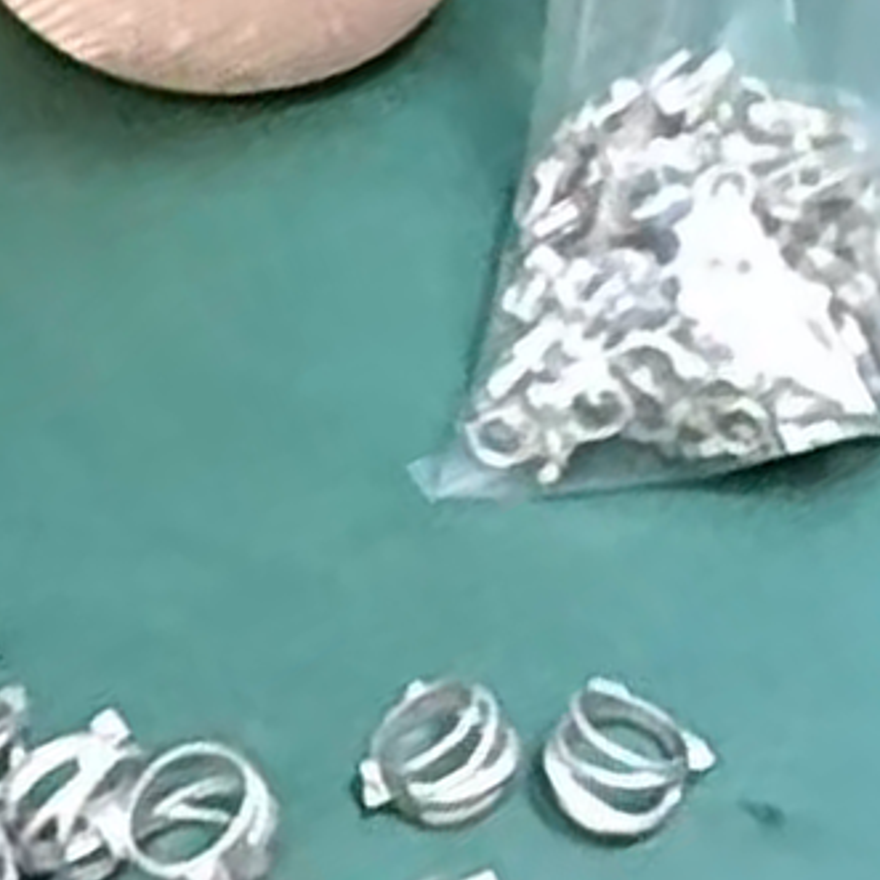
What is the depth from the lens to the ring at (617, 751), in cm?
33.6
